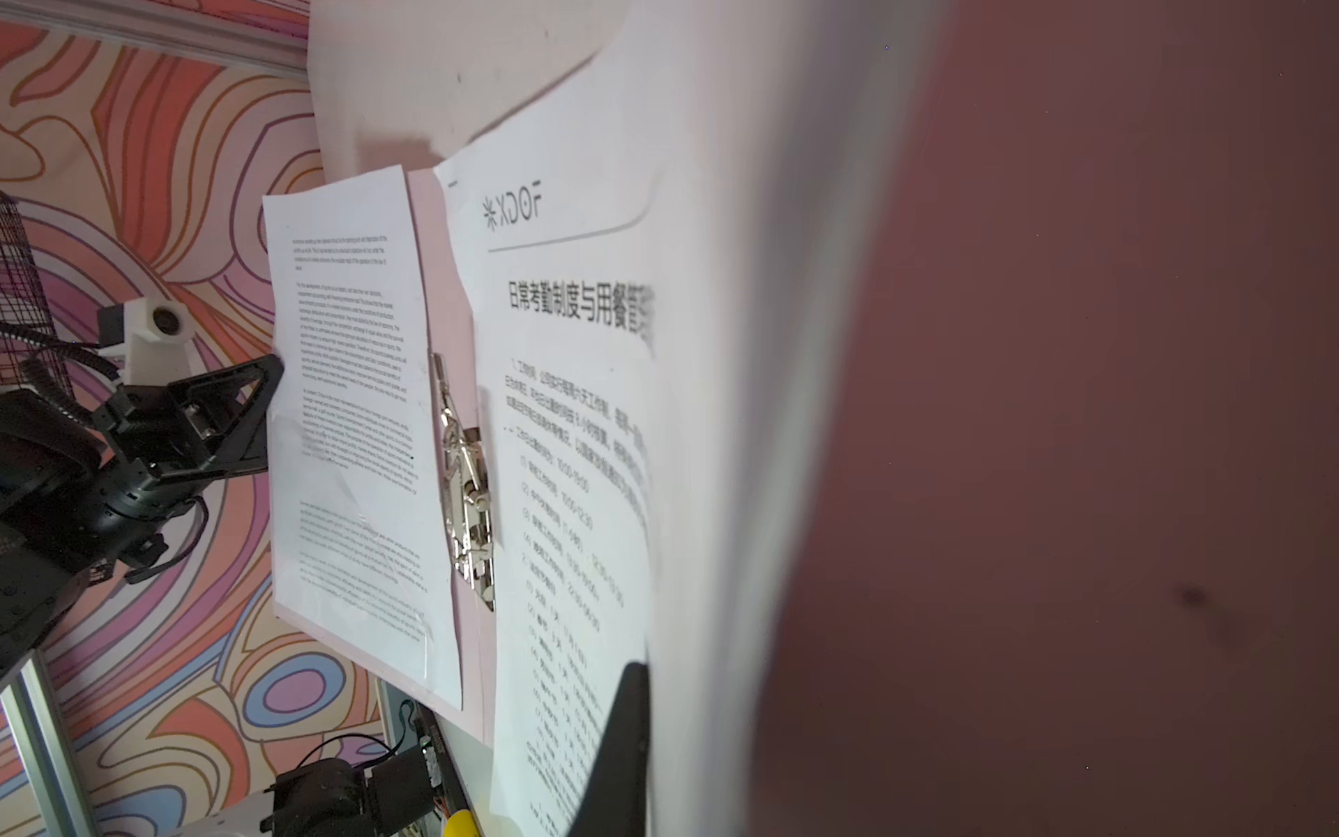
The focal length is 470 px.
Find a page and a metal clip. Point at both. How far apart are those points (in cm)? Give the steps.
Page: at (360, 527), depth ≈ 31.3 cm
Metal clip: at (467, 475), depth ≈ 21.6 cm
Difference across the image ≈ 11.7 cm
Depth difference = 31.3 - 21.6 = 9.7 cm
Distance = √(difference across the image² + depth difference²) = √(11.7² + 9.7²) = 15.2 cm
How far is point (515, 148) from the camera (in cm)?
13.6
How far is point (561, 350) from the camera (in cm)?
12.6
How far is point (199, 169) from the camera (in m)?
0.57
